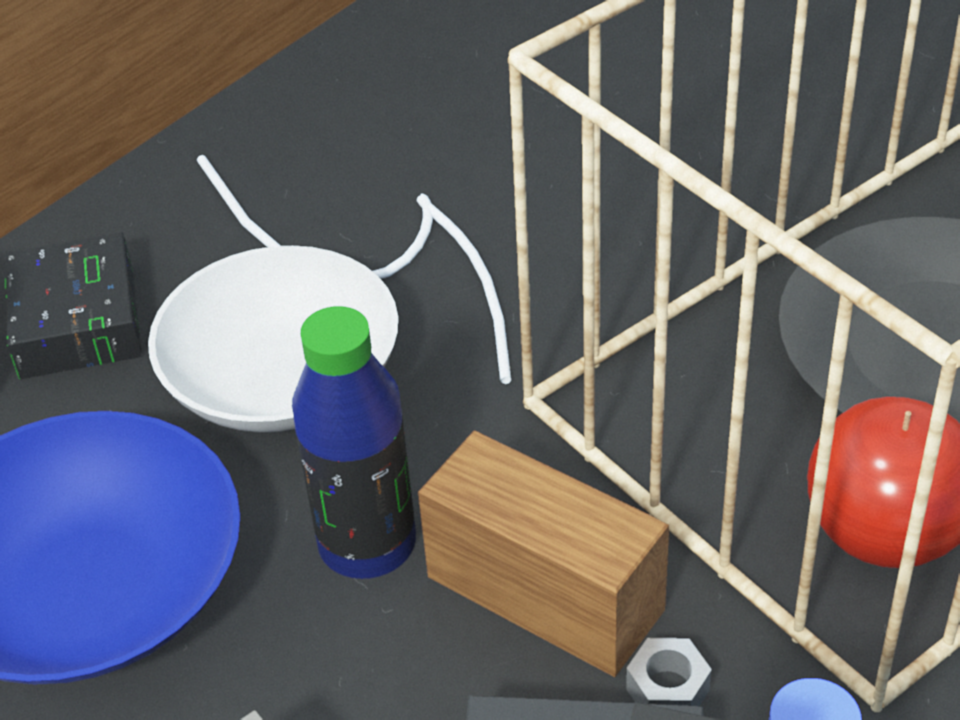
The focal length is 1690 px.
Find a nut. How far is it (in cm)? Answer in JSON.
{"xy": [672, 661], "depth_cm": 75.8}
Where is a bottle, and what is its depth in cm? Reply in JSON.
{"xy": [352, 447], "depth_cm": 74.2}
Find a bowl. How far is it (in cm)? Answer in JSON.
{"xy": [254, 331], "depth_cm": 92.5}
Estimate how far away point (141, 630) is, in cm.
78.9
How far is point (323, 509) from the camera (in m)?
0.780
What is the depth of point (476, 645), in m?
0.779
